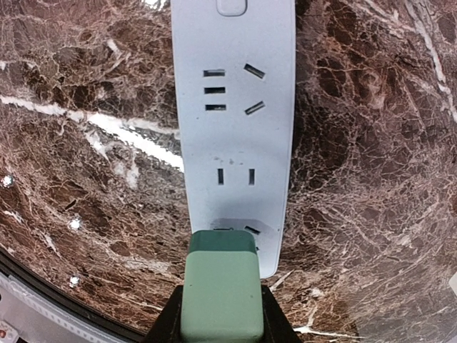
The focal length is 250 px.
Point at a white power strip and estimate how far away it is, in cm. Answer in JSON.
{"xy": [233, 46], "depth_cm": 7.7}
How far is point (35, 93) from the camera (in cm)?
11.7
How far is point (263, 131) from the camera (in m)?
0.089
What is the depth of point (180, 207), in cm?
14.3
